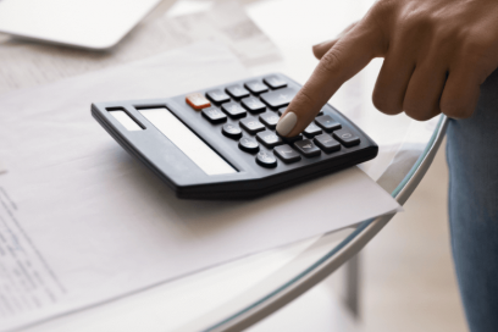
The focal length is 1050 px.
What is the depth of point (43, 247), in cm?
50.2
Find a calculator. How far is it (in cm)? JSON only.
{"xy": [233, 139], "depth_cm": 54.8}
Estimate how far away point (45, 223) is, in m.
0.515
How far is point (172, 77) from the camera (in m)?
0.637
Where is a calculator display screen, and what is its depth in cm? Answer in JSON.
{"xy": [187, 140], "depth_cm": 54.6}
